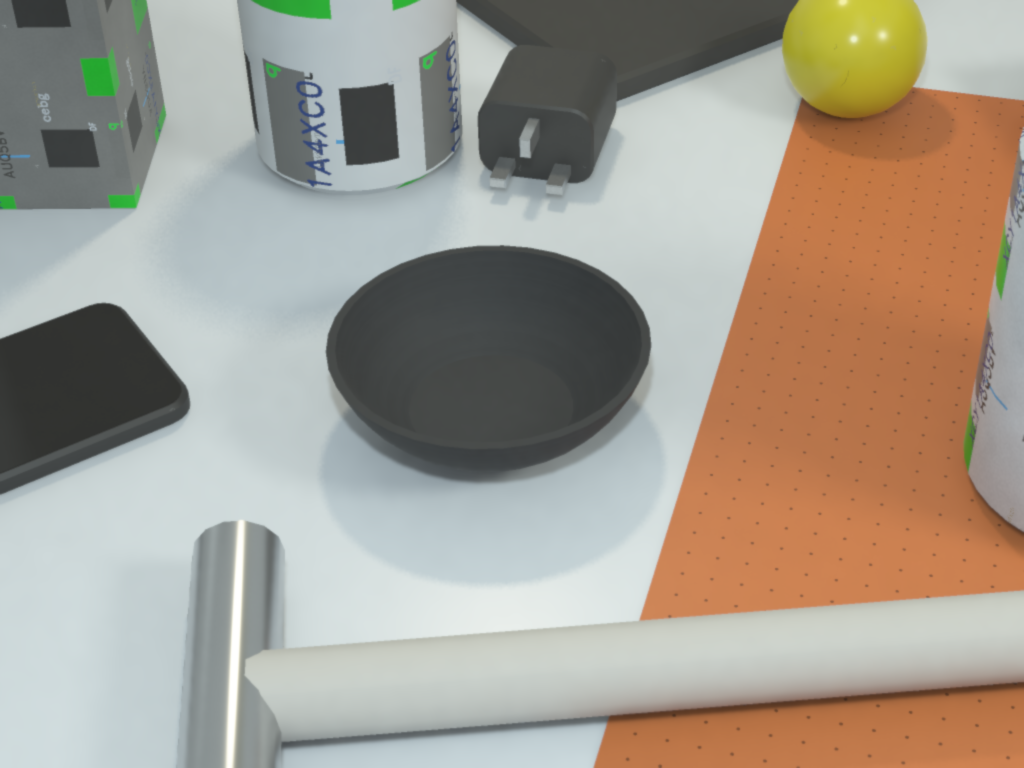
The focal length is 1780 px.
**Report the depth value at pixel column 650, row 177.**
Roughly 69.0 centimetres

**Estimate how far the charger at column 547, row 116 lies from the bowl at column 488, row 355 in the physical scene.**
Roughly 11.6 centimetres

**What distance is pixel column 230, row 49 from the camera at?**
Roughly 77.5 centimetres

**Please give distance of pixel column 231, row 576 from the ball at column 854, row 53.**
Roughly 33.2 centimetres

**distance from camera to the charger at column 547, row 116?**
Roughly 67.1 centimetres

